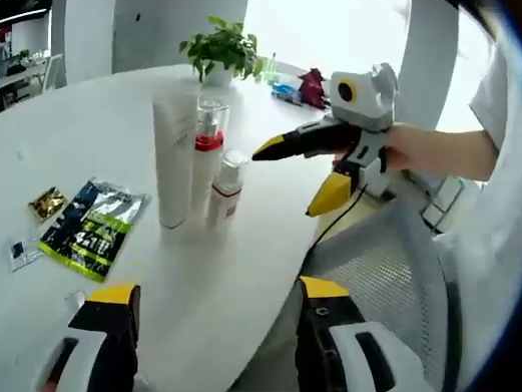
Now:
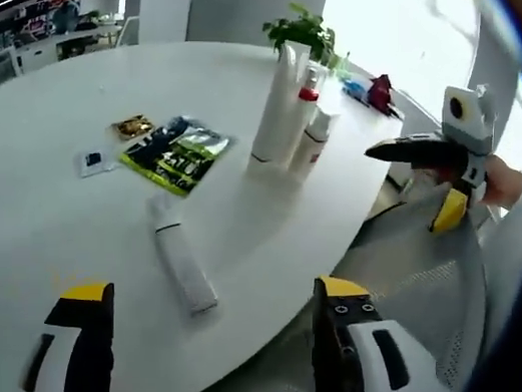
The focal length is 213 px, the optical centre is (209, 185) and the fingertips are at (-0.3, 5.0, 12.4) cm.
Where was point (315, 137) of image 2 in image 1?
[224, 192]
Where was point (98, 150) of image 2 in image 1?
[20, 239]
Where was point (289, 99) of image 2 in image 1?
[181, 157]
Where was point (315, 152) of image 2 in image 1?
[229, 206]
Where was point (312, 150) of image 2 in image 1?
[225, 206]
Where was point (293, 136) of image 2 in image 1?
[199, 194]
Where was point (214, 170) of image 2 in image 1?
[129, 243]
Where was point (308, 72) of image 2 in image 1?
[203, 117]
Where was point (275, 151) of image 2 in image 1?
[180, 217]
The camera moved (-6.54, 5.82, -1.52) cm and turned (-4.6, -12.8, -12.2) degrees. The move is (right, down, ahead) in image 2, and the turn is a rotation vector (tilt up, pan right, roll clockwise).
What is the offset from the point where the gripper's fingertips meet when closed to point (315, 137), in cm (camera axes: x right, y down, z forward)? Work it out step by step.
In image 1: (224, 192)
Lens distortion: too large to triangulate
Depth: about 23.8 cm
Right of the camera: about 13.2 cm
Down from the camera: about -6.0 cm
Offset = (right, down, depth) - fingertips = (13.2, -6.0, 23.8) - (-0.3, 5.0, 12.4) = (13.5, -11.0, 11.4) cm
Would the fingertips close on that exact spot? no
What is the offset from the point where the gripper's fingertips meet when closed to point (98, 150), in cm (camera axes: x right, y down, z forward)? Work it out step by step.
In image 1: (20, 239)
Lens distortion: too large to triangulate
Depth: about 29.5 cm
Right of the camera: about -17.1 cm
Down from the camera: about -5.4 cm
Offset = (right, down, depth) - fingertips = (-17.1, -5.4, 29.5) - (-0.3, 5.0, 12.4) = (-16.8, -10.4, 17.1) cm
Would the fingertips close on that exact spot? no
